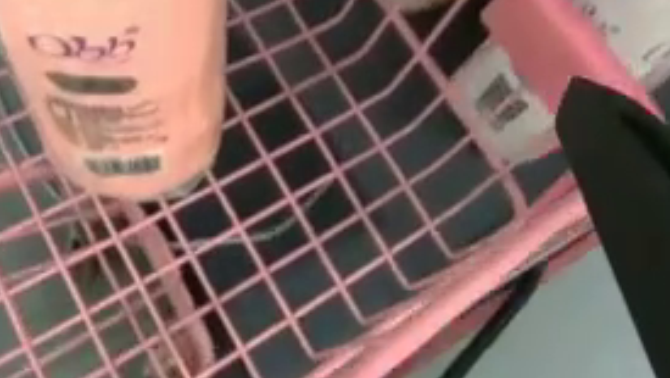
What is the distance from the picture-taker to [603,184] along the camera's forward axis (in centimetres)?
12.5

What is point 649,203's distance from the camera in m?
0.113

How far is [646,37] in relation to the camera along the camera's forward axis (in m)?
0.413

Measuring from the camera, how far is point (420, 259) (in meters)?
0.492

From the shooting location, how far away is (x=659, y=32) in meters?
0.412

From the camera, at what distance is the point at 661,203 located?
0.362 feet

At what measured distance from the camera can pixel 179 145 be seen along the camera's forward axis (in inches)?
11.33

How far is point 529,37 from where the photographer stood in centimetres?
29.5

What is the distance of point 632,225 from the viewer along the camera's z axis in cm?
11.7
